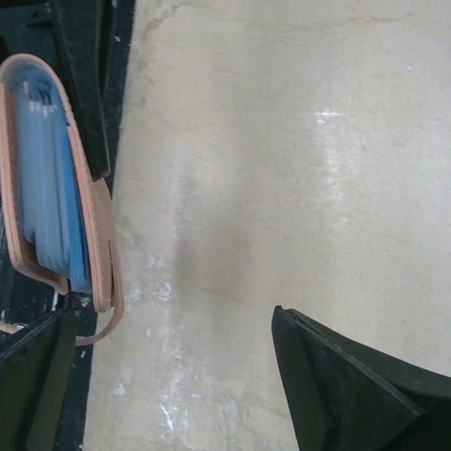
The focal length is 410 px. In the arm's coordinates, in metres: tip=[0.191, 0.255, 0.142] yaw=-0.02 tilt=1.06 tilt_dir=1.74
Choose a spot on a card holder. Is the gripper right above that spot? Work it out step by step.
Card holder: pixel (56, 202)
Where the gripper would land: (237, 340)
Gap right in the picture ≈ -0.023 m
Gap up in the picture ≈ 0.036 m
Picture right, in the arm's axes = (cos(yaw), sin(yaw)) = (cos(-0.02), sin(-0.02)) = (1.000, -0.020)
Picture up, in the arm's axes = (-sin(yaw), cos(yaw)) = (0.020, 1.000)
Move = gap right × picture right + gap up × picture up = -0.023 × (1.000, -0.020) + 0.036 × (0.020, 1.000) = (-0.022, 0.036) m
Target = tip + move = (0.191, 0.255) + (-0.022, 0.036) = (0.169, 0.291) m
Distance to move = √((-0.022)² + 0.036²) = 0.042 m
Lined up (within 0.02 m)? 0.042 ≥ 0.02, so no
